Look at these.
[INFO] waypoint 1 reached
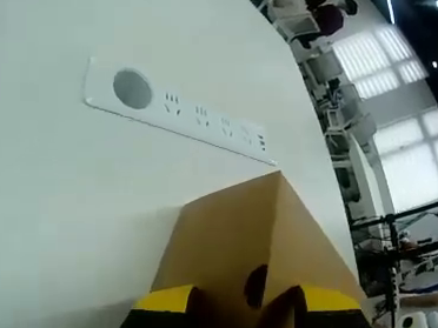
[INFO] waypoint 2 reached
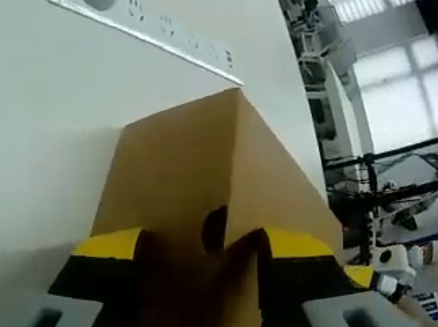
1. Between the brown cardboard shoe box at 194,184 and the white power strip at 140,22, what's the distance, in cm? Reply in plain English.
Straight-line distance, the brown cardboard shoe box at 194,184 to the white power strip at 140,22: 18 cm.
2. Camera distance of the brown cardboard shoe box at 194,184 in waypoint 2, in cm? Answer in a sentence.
The brown cardboard shoe box at 194,184 in waypoint 2 sits 13 cm from the camera.
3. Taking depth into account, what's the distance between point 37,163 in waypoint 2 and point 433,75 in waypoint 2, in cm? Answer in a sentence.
The 3D distance between point 37,163 in waypoint 2 and point 433,75 in waypoint 2 comes to 543 cm.
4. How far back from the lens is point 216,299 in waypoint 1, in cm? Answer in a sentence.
Point 216,299 in waypoint 1 lies at roughly 11 cm from the camera.
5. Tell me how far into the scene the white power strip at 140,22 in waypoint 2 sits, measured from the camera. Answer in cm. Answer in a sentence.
The white power strip at 140,22 in waypoint 2 is at a depth of 23 cm.
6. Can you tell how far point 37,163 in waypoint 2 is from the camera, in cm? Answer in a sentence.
The camera is separated from point 37,163 in waypoint 2 by 14 cm.
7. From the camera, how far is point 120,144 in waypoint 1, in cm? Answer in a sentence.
From where the picture was taken, point 120,144 in waypoint 1 is about 18 cm away.
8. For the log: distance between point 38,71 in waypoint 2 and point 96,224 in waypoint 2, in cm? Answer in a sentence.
The estimated distance from point 96,224 in waypoint 2 to point 38,71 in waypoint 2 is 10 cm.
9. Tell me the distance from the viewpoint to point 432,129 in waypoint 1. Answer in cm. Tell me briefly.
Point 432,129 in waypoint 1 sits 344 cm from the camera.
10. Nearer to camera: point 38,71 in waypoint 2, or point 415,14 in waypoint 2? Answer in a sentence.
Of point 38,71 in waypoint 2 and point 415,14 in waypoint 2, the camera is closer to point 38,71 in waypoint 2.
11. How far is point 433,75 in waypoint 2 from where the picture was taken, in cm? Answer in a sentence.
The camera is separated from point 433,75 in waypoint 2 by 373 cm.
